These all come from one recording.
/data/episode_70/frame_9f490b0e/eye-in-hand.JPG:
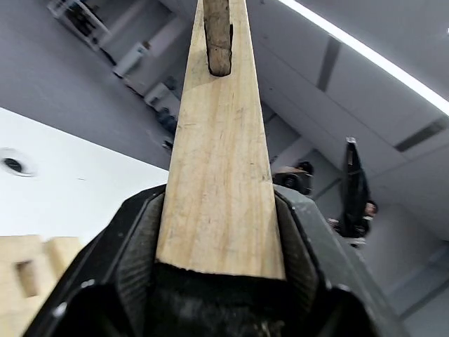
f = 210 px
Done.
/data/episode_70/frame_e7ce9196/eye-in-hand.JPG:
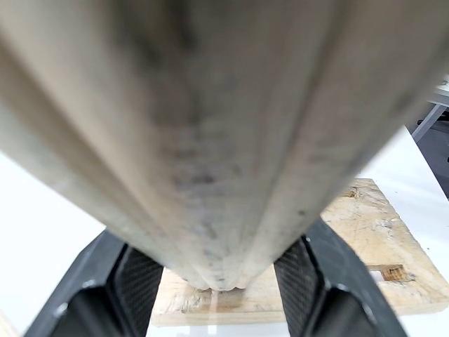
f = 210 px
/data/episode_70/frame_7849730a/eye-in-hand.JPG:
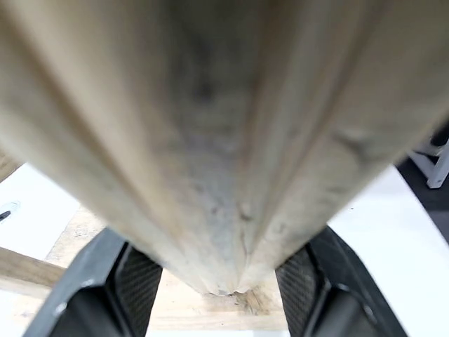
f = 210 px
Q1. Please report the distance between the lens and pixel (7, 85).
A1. 3.1 cm.

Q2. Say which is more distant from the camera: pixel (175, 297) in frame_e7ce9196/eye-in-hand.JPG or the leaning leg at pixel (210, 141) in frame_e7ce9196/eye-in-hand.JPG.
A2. Pixel (175, 297) in frame_e7ce9196/eye-in-hand.JPG.

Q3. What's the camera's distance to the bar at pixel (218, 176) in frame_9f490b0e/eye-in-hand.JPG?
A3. 8.3 cm.

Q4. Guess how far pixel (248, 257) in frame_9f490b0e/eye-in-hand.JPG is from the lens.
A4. 6.6 cm.

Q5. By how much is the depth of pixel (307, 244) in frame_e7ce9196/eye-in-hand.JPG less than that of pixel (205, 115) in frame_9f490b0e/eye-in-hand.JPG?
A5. 4.0 cm.

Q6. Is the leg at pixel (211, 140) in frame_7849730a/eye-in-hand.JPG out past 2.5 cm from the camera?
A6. Yes.

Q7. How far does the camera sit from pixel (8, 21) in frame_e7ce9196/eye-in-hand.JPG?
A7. 2.5 cm.

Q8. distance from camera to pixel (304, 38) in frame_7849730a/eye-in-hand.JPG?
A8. 3.0 cm.

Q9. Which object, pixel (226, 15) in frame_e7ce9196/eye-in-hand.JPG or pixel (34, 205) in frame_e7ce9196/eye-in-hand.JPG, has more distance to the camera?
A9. Pixel (34, 205) in frame_e7ce9196/eye-in-hand.JPG.

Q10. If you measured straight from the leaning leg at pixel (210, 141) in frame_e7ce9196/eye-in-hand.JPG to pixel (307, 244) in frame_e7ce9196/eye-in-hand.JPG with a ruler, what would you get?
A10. 4.5 cm.

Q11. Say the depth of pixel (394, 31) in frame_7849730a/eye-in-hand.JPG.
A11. 2.9 cm.

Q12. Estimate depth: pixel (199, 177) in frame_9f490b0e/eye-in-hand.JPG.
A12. 8.2 cm.

